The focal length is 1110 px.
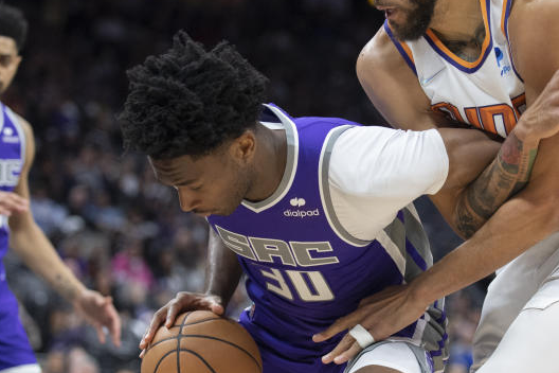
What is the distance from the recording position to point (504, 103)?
3.24 meters

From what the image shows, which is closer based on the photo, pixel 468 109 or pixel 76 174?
pixel 468 109

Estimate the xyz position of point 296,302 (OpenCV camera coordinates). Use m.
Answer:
(0.05, 0.35, 3.32)

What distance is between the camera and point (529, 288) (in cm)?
347

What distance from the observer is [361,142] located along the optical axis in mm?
3084

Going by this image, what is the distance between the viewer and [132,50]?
58.5ft

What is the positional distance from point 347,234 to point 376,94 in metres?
0.68

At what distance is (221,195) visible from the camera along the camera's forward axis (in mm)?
3004

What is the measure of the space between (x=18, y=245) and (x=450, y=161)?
2626 mm

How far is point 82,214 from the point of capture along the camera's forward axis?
1258 centimetres

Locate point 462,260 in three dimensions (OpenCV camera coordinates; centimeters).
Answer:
(51, 20, 305)

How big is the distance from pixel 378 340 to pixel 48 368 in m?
6.24

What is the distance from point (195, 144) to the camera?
9.50 feet

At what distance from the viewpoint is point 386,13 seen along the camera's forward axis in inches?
132

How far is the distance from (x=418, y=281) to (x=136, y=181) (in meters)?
11.0

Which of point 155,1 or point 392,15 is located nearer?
point 392,15

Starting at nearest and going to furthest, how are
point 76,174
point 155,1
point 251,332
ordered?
point 251,332
point 76,174
point 155,1

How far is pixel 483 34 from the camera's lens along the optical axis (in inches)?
129

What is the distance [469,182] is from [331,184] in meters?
0.42

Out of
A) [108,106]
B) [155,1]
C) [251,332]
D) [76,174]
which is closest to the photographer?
[251,332]

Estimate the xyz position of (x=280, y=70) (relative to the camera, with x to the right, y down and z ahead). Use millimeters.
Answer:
(12, -1906, 18267)

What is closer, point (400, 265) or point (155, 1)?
point (400, 265)

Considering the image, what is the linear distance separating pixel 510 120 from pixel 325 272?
71 centimetres
